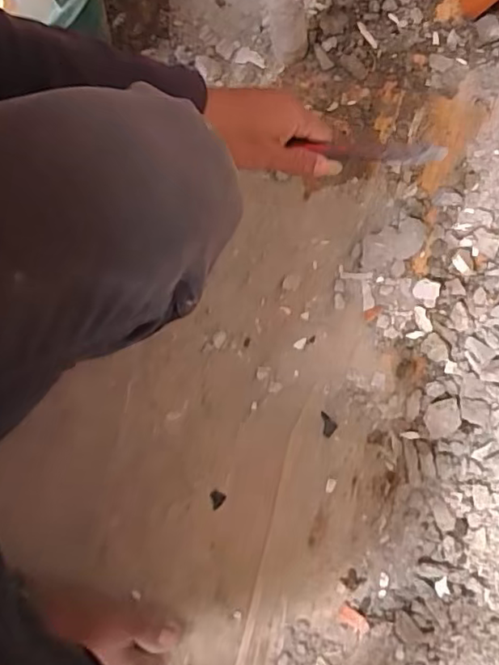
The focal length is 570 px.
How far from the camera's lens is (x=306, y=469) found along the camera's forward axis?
1.991ft

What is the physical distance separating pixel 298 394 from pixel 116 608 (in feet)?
0.800

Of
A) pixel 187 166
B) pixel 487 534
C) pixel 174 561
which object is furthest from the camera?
pixel 174 561

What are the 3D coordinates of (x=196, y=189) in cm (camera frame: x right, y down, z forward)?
(-2.4, -7.2, 27.8)

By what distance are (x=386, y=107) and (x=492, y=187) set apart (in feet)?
0.526

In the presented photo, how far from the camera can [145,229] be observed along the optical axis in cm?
27.8

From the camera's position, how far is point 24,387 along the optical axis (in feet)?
1.190

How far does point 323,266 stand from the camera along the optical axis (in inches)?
24.38

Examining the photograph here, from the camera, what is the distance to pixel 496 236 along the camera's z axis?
580mm

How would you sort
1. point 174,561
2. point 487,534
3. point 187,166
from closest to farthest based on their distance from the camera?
point 187,166 → point 487,534 → point 174,561

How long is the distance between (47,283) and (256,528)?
395 millimetres

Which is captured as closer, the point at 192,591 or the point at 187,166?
the point at 187,166

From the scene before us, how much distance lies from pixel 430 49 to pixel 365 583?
0.582 m

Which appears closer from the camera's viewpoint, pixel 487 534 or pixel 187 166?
pixel 187 166

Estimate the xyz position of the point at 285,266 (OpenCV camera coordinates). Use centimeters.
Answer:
(4.4, -7.8, 62.6)

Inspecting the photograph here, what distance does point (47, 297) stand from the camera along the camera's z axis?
29.9cm

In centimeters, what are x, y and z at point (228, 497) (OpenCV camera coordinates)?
(-1.1, 14.9, 62.1)

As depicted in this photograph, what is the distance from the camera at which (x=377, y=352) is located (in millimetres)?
601

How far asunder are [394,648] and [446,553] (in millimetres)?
92

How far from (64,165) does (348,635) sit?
499mm

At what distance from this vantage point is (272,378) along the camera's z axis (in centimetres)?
61.9

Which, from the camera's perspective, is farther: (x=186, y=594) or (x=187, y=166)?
(x=186, y=594)

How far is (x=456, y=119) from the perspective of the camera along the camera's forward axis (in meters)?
0.604
